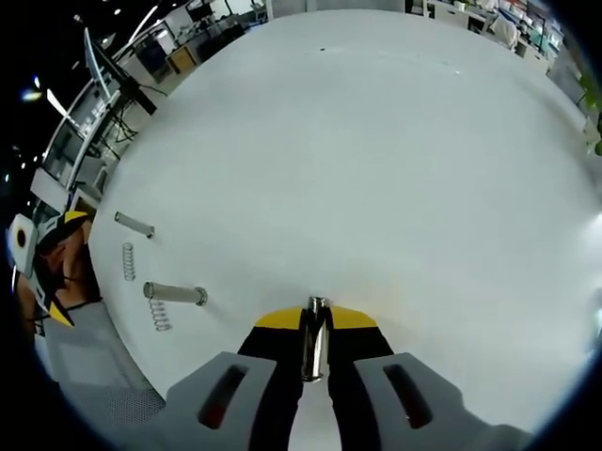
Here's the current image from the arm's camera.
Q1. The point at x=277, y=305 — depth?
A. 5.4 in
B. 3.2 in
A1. A

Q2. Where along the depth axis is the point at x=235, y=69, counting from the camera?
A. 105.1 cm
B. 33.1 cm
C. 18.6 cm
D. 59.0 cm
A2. B

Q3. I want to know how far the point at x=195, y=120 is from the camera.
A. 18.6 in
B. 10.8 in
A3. B

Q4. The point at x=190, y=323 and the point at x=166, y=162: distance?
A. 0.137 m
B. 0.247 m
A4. B

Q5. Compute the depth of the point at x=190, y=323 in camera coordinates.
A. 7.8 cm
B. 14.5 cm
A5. B

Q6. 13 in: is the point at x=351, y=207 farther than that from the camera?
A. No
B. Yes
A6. A

